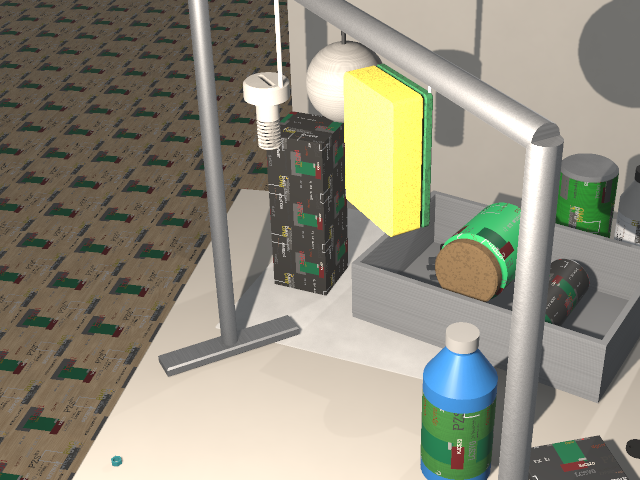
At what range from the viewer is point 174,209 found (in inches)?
128.79

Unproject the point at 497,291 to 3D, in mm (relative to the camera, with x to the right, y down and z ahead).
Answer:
(198, 57, 1138)

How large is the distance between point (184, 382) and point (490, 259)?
0.359 metres

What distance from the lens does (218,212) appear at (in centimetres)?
105.6

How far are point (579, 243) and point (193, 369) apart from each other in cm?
47.8

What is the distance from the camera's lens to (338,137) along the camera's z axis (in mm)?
1180

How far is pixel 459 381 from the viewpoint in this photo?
90.7 cm

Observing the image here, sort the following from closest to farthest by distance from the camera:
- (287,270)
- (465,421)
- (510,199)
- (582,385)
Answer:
(465,421) → (582,385) → (287,270) → (510,199)

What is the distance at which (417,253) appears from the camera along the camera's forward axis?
4.274ft

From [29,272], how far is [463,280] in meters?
2.099

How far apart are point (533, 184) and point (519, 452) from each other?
0.184 meters

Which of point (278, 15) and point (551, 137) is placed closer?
point (551, 137)

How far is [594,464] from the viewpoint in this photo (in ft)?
3.122

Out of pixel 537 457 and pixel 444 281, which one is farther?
pixel 444 281

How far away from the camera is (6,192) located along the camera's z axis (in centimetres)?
340.1

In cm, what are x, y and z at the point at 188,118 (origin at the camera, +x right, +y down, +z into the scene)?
(-49.7, -45.9, 386.2)

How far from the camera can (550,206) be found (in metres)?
0.531
